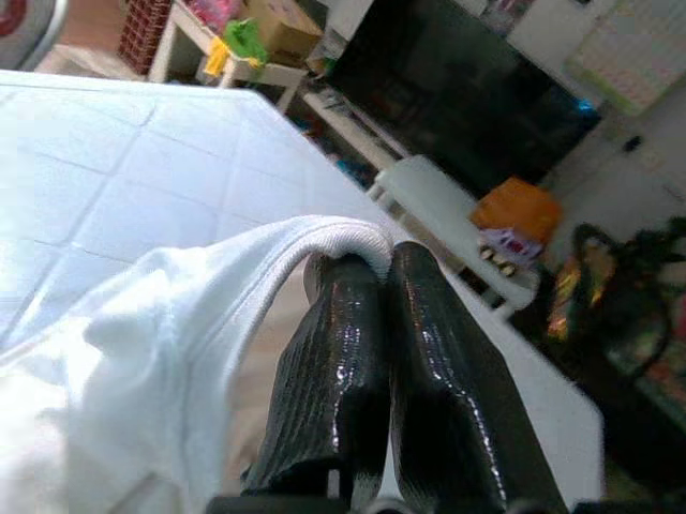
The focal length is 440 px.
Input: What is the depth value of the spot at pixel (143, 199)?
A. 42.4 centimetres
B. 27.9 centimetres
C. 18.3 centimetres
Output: A. 42.4 centimetres
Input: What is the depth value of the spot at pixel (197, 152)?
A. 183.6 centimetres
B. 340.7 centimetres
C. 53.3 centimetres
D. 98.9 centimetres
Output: C. 53.3 centimetres
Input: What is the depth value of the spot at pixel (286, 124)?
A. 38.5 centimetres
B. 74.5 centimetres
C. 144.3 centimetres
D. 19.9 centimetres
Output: B. 74.5 centimetres
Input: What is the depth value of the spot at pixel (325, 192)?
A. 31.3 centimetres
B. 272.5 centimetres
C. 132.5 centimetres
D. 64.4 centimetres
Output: D. 64.4 centimetres
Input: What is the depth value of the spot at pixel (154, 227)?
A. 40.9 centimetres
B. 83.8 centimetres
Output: A. 40.9 centimetres
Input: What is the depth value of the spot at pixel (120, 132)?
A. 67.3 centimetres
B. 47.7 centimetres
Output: B. 47.7 centimetres
